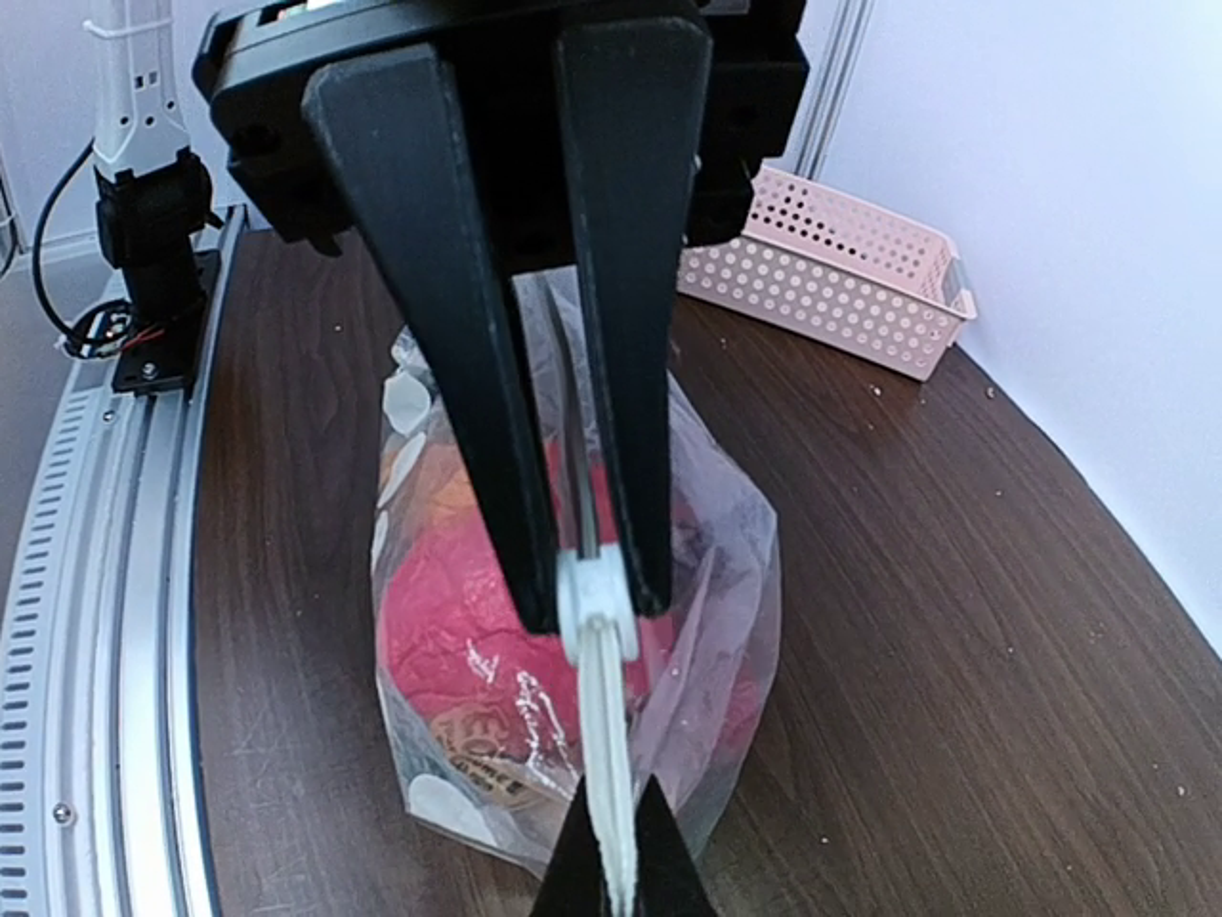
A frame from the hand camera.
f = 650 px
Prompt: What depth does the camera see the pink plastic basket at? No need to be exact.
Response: around 51cm

